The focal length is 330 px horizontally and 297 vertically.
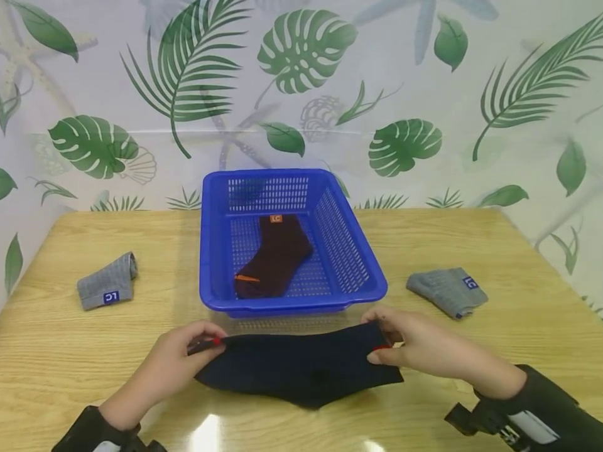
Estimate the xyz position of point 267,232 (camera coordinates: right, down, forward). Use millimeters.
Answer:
(-70, 14, 655)

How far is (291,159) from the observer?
0.67 metres

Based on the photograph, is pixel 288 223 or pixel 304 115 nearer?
pixel 304 115

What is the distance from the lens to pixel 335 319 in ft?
1.76

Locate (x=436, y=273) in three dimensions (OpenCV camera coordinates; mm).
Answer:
(242, 94, 627)

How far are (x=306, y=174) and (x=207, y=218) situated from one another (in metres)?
0.25

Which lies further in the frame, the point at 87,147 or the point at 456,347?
the point at 87,147

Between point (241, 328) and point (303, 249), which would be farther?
point (303, 249)

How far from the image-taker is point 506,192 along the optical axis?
2.635ft

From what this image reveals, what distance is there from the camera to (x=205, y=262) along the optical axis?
471 mm

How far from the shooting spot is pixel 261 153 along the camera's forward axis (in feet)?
2.11

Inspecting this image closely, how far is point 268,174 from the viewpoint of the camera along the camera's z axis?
0.68 m

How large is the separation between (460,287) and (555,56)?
438mm

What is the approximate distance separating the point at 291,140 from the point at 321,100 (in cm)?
9.9

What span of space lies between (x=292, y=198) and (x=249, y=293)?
26.7 centimetres

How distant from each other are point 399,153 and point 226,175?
1.161 ft

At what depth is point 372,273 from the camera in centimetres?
49.9

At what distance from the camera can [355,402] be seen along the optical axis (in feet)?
1.46

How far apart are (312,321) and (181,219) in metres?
0.37

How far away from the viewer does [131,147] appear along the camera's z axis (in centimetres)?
56.7

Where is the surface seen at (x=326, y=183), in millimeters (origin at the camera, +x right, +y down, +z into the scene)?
(50, -98, 682)
